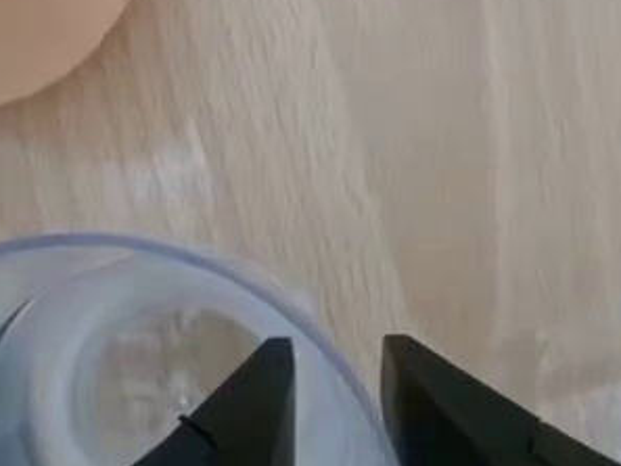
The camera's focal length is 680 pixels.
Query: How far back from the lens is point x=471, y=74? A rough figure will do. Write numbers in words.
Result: Six inches.
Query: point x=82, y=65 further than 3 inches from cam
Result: Yes.
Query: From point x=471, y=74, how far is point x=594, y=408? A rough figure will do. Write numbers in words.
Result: Three inches.
